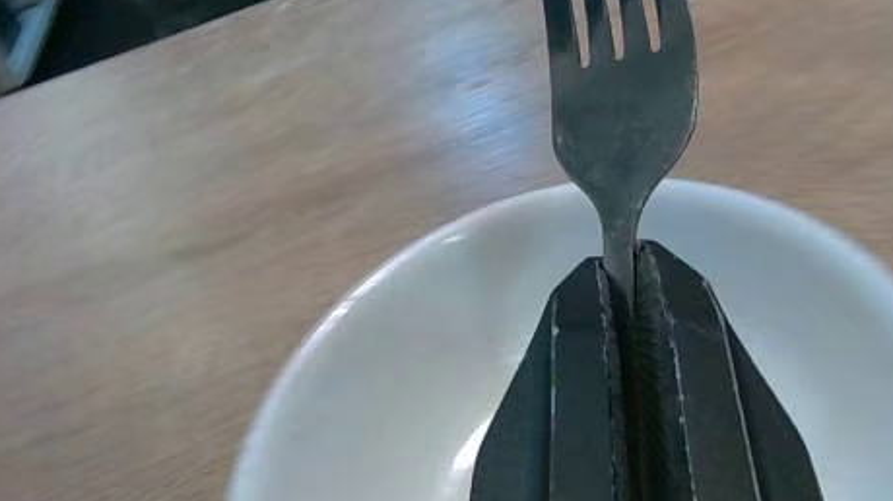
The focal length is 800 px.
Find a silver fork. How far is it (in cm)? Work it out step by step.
Pixel: (624, 109)
Edge pixels: (550, 62), (693, 48)
Size in the image = √((693 − 550)² + (62 − 48)²) = 144 px
Physical size ≈ 2.3 cm
Depth = focal length × physical size ÷ size in the image = 800 × 2.3 ÷ 144 = 12.8 cm
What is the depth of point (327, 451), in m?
0.185
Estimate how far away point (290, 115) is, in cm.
36.5
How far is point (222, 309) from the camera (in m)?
0.268
